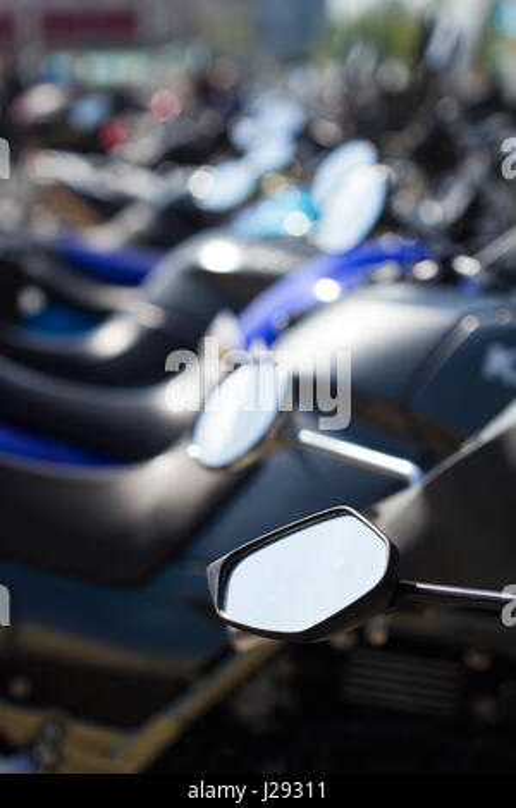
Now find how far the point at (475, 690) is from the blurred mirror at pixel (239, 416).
0.41 metres
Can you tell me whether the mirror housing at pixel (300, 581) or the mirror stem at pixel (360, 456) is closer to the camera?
The mirror housing
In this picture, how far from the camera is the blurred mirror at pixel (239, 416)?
1.90 metres
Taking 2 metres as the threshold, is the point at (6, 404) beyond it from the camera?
Yep
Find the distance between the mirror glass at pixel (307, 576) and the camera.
1.49 metres
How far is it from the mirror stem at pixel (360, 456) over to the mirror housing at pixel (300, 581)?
0.28 metres
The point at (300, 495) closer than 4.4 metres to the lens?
Yep
